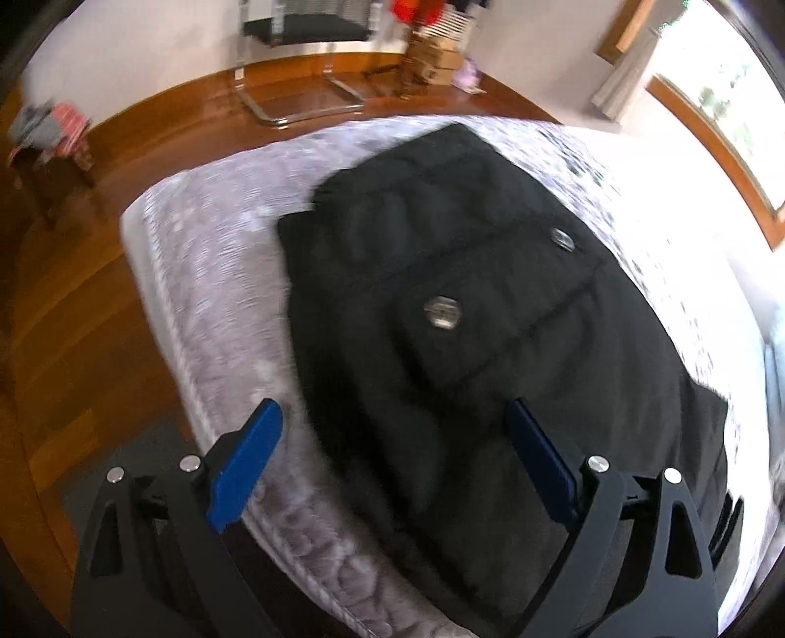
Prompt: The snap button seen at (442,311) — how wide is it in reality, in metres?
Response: Approx. 0.015 metres

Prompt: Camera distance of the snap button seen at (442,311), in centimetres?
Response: Approx. 12.1 centimetres

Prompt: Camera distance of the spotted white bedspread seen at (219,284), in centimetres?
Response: Approx. 15.8 centimetres

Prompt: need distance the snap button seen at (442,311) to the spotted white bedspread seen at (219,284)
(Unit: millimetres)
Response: Approx. 130 millimetres

